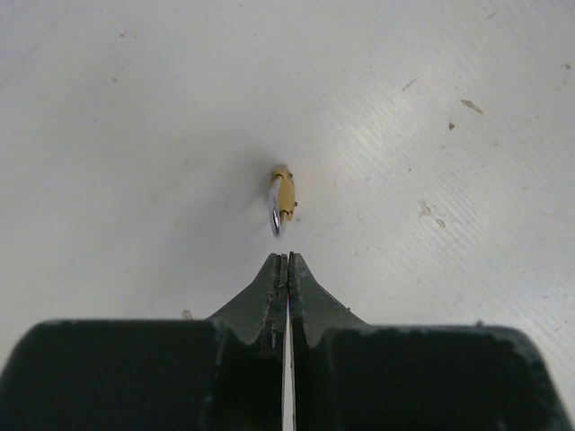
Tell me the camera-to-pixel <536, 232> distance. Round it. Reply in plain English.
Roughly 22 centimetres.

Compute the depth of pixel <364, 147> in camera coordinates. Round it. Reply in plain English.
Roughly 22 centimetres.

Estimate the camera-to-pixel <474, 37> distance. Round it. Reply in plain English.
Depth: 20 centimetres.

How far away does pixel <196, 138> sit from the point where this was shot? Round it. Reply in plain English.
22 centimetres from the camera.

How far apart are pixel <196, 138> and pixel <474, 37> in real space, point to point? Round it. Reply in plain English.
Around 18 centimetres.

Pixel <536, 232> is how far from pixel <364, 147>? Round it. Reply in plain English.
approx 12 centimetres

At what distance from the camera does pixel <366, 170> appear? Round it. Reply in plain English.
About 22 centimetres.

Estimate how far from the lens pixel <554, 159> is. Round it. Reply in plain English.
I'd say 21 centimetres.

